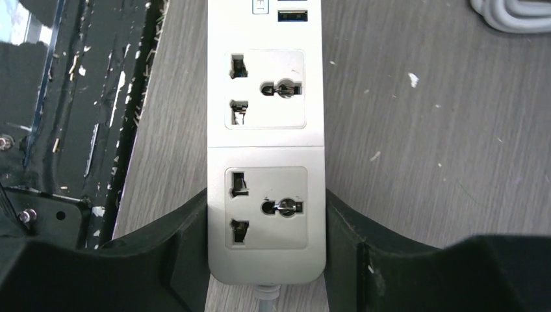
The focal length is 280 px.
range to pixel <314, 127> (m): 0.117
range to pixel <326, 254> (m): 0.120
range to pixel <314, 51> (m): 0.118
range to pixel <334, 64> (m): 0.208
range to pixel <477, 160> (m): 0.213
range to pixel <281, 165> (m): 0.116
